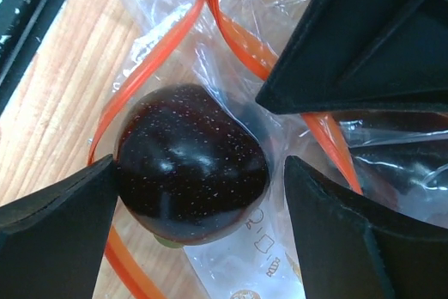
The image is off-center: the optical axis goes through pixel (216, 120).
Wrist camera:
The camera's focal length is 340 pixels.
Tell me the coordinates of the orange zip strip in the camera's frame of reference, where the axes are x right, y down, z forward, in meters.
(0.010, -0.033, 0.139)
